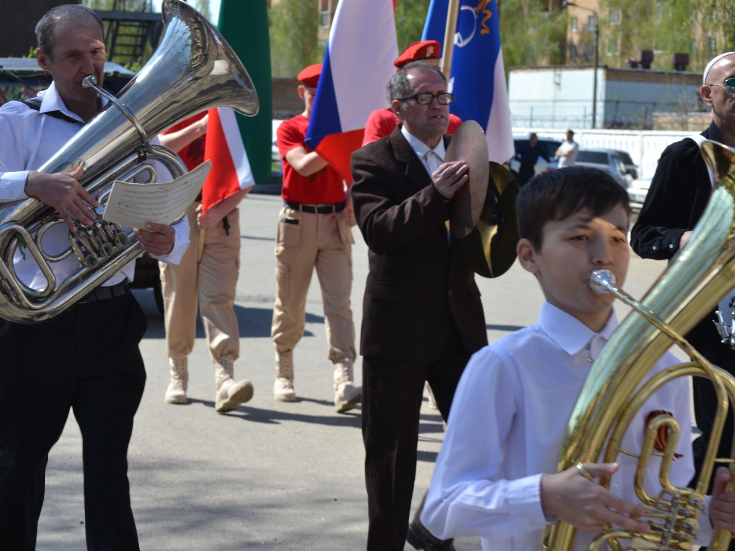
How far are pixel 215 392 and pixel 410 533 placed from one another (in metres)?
2.80

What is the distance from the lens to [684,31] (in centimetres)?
1716

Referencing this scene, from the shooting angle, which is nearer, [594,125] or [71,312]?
[71,312]

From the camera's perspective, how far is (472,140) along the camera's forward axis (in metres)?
3.63

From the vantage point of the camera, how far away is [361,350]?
397 cm

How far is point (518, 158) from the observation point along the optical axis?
22.1m

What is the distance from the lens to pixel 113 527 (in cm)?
313

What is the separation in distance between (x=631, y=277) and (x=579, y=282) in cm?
1091

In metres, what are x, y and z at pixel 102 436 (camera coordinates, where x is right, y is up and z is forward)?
(-0.78, -0.47, 3.14)

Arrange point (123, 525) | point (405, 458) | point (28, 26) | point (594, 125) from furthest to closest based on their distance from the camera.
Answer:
point (594, 125) → point (28, 26) → point (405, 458) → point (123, 525)

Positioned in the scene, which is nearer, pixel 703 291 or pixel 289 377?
pixel 703 291

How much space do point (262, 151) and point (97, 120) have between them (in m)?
3.41

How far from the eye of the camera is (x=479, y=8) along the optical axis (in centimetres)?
678

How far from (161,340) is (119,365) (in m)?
5.09

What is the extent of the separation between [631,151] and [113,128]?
80.3 feet

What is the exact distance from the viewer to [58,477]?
486 centimetres

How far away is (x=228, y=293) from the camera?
620cm

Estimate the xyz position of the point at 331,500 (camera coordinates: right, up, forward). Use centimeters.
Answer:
(-16, -98, 465)

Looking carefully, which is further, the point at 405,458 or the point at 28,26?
the point at 28,26

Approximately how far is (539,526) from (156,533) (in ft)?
8.73

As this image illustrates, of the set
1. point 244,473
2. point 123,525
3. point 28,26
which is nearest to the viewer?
point 123,525

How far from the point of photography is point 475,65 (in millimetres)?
6832

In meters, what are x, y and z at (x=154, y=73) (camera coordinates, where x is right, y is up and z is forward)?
(-0.68, 0.64, 3.40)
